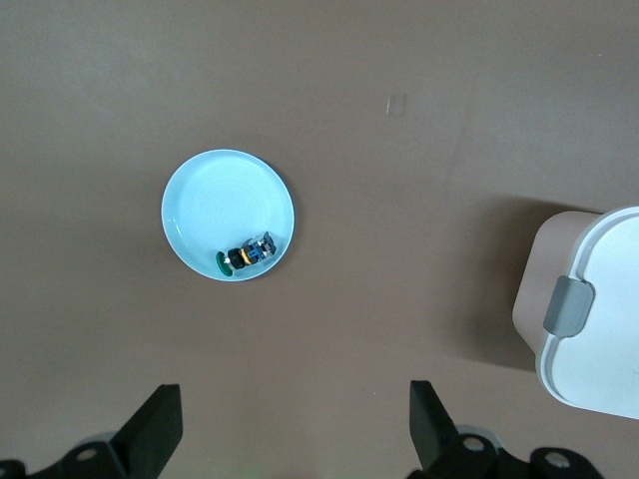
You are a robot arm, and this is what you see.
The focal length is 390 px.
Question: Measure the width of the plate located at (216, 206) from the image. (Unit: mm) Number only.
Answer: 185

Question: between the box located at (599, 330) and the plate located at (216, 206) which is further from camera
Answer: plate

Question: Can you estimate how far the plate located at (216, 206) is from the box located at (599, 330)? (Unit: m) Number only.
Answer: 0.489

